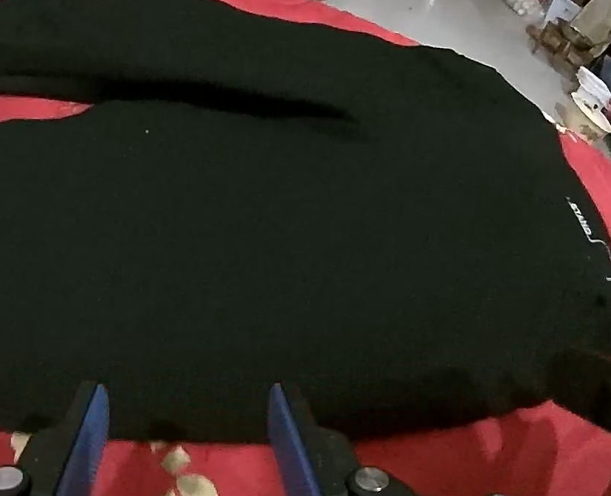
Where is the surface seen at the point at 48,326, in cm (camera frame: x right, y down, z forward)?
(-10.9, 3.4, 17.1)

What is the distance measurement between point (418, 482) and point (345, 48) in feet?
1.14

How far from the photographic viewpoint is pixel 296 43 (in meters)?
0.36

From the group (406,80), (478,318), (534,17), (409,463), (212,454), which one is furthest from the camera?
(534,17)

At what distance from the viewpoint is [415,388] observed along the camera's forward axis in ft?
0.68

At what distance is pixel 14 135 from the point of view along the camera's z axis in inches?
8.69

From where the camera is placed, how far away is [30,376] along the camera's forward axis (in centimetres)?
15.7

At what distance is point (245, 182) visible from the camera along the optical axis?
24.5 cm

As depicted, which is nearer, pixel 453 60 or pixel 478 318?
pixel 478 318

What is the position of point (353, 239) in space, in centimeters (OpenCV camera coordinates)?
(2.6, -0.4, 24.4)

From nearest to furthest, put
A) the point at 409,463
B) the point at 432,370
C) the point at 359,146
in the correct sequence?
the point at 409,463 < the point at 432,370 < the point at 359,146

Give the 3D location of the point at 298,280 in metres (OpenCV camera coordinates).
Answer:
(-0.003, 0.016, 0.221)

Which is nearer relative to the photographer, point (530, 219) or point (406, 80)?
point (530, 219)

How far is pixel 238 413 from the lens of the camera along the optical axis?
0.586 ft

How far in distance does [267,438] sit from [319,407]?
0.03m

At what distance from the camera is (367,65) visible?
0.37 meters

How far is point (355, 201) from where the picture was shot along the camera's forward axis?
0.851 feet

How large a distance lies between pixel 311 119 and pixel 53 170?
0.16m

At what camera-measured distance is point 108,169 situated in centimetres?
22.6

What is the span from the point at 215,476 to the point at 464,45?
7.719 feet

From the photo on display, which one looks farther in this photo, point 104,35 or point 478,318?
point 104,35

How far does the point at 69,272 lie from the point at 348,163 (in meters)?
0.17

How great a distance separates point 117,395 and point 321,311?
0.10m
